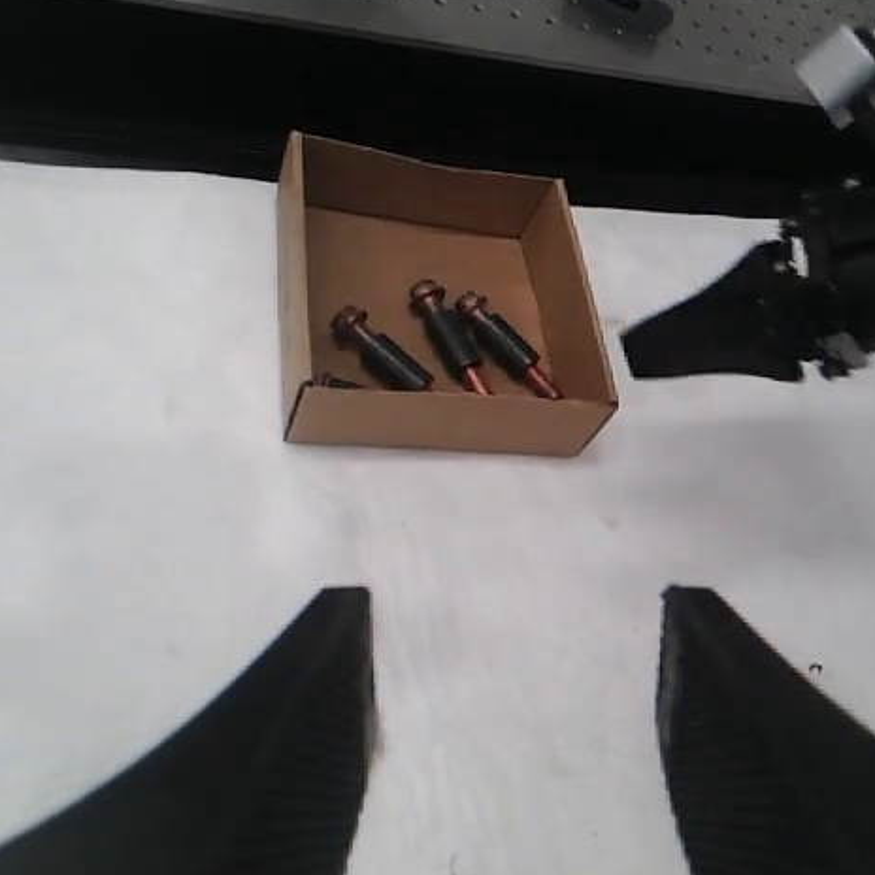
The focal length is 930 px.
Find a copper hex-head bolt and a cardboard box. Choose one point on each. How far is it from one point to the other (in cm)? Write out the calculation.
Copper hex-head bolt: at (496, 336), depth ≈ 48.8 cm
Cardboard box: at (370, 223), depth ≈ 52.1 cm
Difference across the image ≈ 9.7 cm
Depth difference = 52.1 - 48.8 = 3.3 cm
Straight-line distance = sqrt(difference across the image^2 + depth difference^2) = sqrt(9.7^2 + 3.3^2) = 10.2 cm
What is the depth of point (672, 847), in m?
0.392
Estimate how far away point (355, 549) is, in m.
0.414
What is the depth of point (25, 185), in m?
0.456
